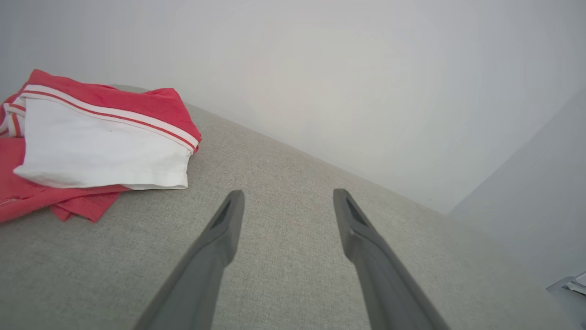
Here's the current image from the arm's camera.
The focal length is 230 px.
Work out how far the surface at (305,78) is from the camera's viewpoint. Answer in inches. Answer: About 21.2 in.
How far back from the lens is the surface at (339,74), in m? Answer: About 0.532 m.
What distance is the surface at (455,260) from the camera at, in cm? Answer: About 35.5 cm.
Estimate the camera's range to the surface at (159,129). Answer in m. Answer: About 0.246 m.
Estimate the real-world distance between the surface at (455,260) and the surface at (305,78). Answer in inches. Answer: About 18.2 in.
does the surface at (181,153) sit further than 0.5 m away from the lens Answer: No.
